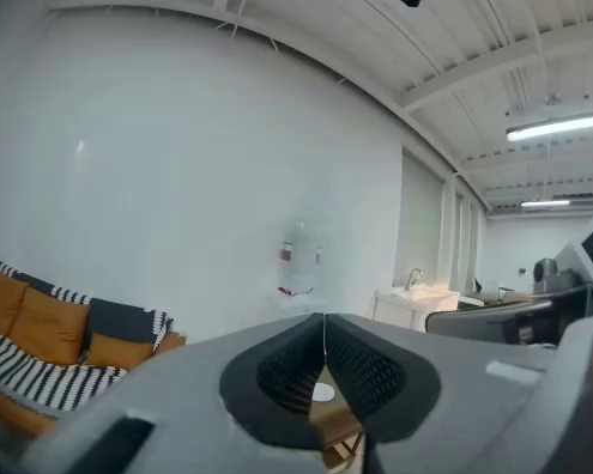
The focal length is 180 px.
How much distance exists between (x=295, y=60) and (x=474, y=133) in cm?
258.7

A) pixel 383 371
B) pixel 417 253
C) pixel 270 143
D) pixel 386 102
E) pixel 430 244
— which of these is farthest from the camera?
pixel 430 244

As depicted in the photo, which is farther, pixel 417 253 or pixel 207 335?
pixel 417 253

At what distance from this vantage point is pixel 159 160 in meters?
0.900

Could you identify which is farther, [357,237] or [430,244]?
[430,244]

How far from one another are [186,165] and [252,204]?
46.0cm

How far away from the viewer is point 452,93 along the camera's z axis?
119.7 centimetres

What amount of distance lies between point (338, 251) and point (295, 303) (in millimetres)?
591

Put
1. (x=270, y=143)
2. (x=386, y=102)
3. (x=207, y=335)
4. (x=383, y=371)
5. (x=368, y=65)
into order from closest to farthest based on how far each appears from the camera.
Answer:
(x=383, y=371) → (x=207, y=335) → (x=270, y=143) → (x=368, y=65) → (x=386, y=102)

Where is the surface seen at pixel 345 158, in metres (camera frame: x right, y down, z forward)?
(0.403, -0.666, 1.406)

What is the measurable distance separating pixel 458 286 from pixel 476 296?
47.3cm

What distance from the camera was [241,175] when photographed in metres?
1.094

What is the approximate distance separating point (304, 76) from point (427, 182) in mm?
2294

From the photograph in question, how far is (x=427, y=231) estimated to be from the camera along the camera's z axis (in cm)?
224.1

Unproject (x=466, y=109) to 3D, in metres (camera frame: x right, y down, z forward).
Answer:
(1.993, -1.543, 1.295)

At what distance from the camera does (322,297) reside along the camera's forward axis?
132.7 centimetres

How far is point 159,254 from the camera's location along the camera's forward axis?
0.928 metres

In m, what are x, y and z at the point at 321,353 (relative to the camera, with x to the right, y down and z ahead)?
(0.014, 0.073, 0.102)

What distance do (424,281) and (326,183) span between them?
2.153m

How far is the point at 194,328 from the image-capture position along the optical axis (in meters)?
0.999

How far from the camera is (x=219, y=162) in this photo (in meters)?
1.039

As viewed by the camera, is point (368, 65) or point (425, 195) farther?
point (425, 195)

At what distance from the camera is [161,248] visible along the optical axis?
92.9 centimetres
